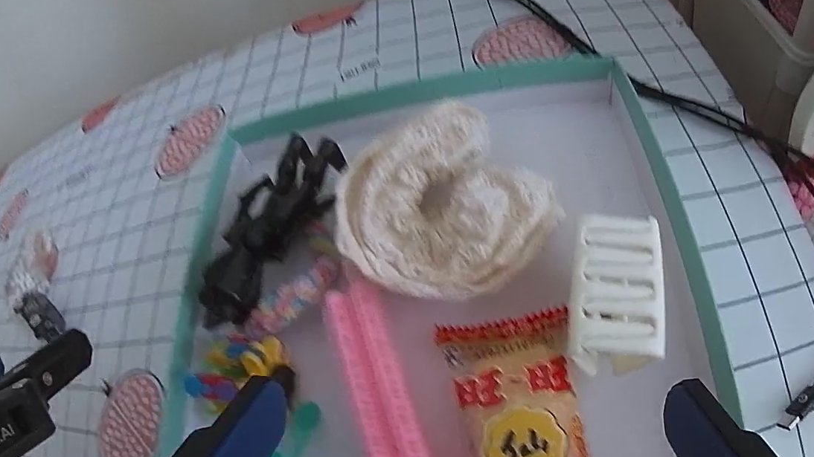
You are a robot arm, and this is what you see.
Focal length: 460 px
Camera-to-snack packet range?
13.9 cm
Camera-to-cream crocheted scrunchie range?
16.9 cm
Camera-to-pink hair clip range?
16.0 cm
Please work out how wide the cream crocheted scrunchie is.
7.6 cm
